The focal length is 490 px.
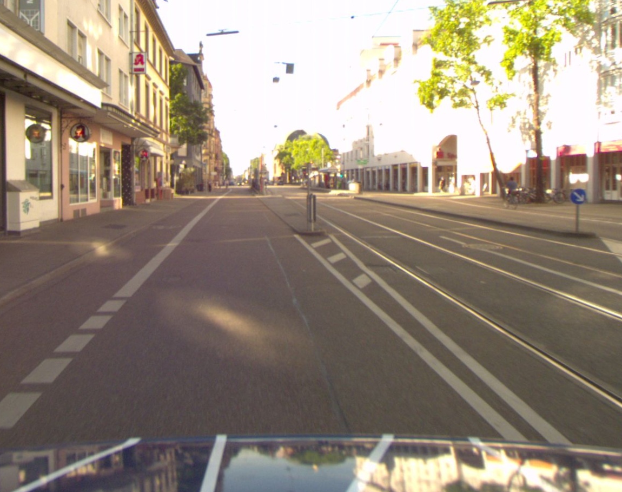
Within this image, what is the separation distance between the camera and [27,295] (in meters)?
6.60

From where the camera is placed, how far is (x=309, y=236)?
13.4 metres

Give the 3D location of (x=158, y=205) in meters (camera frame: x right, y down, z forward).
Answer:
(-8.51, -2.15, 25.85)

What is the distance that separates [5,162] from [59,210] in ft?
12.3

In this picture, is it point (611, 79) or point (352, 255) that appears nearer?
point (352, 255)

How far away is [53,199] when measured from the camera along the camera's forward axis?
13.5m

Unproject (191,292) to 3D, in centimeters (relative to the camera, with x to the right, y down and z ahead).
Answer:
(-184, 69, 729)

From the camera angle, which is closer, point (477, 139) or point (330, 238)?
point (330, 238)

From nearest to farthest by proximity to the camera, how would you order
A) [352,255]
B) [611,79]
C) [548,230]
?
[352,255] → [548,230] → [611,79]

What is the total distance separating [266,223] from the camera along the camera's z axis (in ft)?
57.2

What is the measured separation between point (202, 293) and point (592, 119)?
99.7ft

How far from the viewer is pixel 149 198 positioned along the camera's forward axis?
28.8m

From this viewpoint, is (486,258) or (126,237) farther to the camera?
(126,237)

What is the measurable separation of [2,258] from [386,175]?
2529 inches

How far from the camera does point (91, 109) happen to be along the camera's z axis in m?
13.6

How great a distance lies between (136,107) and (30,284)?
64.8 feet

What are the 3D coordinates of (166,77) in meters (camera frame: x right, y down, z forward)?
(-11.06, -12.70, 34.78)

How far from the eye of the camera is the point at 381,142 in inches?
2782

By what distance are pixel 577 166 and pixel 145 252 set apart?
113 feet

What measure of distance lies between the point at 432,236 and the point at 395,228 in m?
2.27

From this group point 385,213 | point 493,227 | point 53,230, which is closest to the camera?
point 53,230

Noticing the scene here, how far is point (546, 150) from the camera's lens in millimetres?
35548

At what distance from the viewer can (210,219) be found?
1908cm
